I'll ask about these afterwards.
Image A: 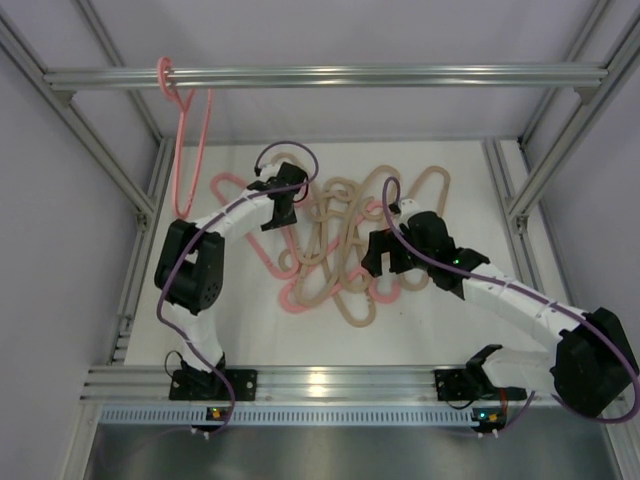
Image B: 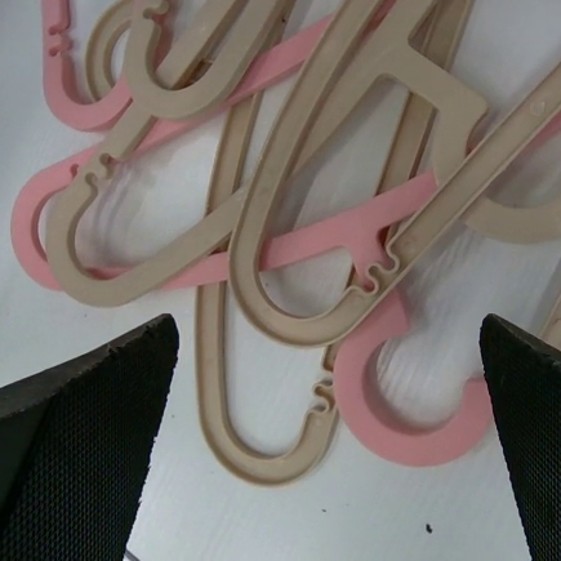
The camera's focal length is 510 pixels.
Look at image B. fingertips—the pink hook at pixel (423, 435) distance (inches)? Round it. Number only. 5
